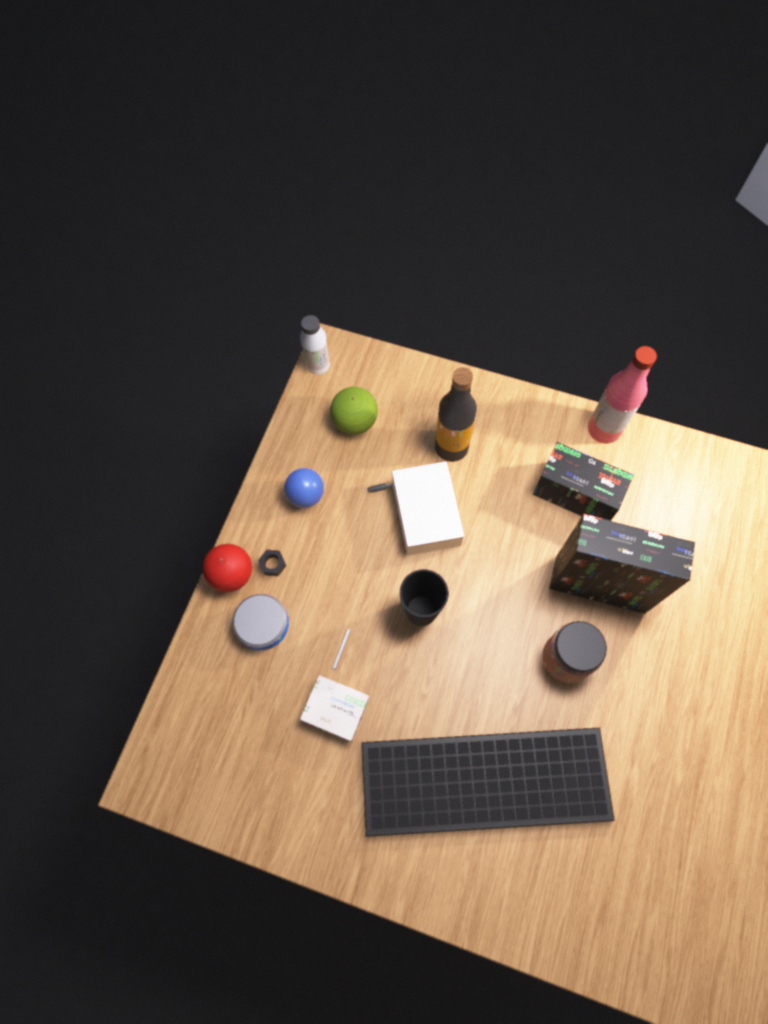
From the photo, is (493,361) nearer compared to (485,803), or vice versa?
(485,803)

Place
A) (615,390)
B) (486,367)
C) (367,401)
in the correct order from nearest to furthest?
(615,390) → (367,401) → (486,367)

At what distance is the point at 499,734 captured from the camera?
3.629ft

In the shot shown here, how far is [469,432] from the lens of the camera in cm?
120.0

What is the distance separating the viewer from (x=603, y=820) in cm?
106.1

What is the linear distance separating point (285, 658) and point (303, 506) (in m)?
0.25

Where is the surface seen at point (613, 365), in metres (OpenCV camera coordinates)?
(0.708, -0.452, 2.286)

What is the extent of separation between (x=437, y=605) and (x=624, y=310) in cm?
158.1

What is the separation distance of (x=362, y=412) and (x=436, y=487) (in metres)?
0.18

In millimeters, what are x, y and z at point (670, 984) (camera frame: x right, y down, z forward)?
(386, 637, 999)

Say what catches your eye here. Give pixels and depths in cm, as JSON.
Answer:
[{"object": "keyboard", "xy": [485, 782], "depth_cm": 108.2}]

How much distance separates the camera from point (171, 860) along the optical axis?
5.918 feet

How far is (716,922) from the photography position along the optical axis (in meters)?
1.02

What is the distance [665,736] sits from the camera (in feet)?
3.65

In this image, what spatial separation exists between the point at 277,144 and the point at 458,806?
2.39m

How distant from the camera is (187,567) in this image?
2.07 metres

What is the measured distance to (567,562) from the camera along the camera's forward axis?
3.512 feet

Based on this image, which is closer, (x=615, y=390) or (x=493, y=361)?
(x=615, y=390)
